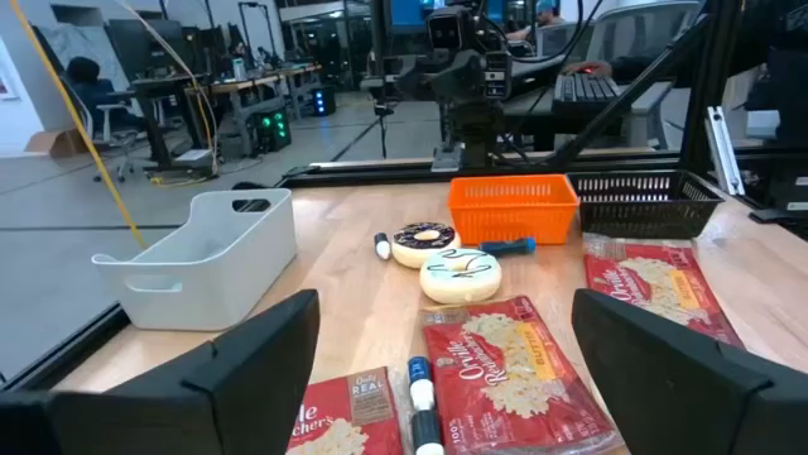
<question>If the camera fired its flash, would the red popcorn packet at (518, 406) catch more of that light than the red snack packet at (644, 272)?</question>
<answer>yes</answer>
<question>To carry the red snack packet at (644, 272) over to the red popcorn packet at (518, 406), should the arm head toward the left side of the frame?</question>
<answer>yes</answer>
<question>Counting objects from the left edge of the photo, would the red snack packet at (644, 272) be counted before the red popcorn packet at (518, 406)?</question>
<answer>no</answer>
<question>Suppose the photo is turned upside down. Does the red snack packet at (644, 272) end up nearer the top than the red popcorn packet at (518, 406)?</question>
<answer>no</answer>
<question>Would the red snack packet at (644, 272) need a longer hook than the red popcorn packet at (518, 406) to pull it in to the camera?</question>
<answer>yes</answer>
